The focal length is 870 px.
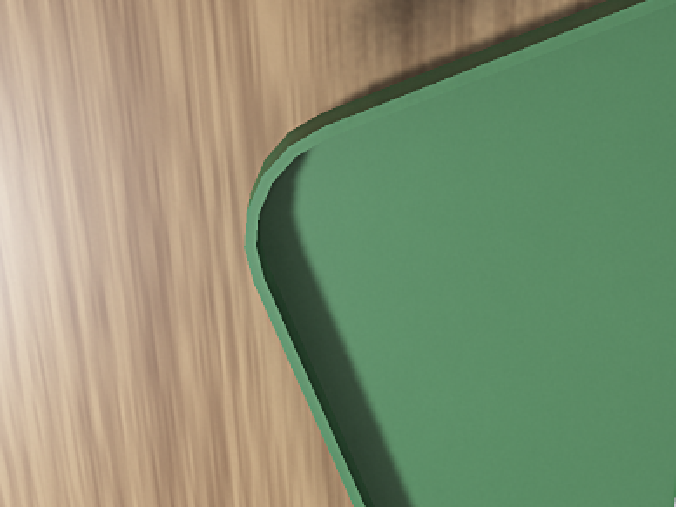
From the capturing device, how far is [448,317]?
21.1cm

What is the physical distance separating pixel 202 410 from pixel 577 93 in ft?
0.39

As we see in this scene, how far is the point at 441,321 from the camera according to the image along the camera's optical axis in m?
0.21

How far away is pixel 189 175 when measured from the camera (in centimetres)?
19.9

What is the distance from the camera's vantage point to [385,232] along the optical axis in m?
0.20

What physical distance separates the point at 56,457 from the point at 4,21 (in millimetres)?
112

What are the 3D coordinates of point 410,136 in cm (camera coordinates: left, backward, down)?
(-1.6, -19.5, -2.6)

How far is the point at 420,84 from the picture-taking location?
18.3 cm

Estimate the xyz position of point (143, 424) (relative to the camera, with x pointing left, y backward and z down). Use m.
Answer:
(0.050, -0.222, 0.044)

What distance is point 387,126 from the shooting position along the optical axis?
194mm

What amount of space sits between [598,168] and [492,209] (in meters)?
0.03

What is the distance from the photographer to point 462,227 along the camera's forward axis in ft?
0.67

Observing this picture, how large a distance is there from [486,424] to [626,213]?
6.2cm

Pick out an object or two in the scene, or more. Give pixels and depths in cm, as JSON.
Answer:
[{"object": "tray", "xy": [563, 258], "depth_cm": 20.7}]

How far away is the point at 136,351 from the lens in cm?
21.5
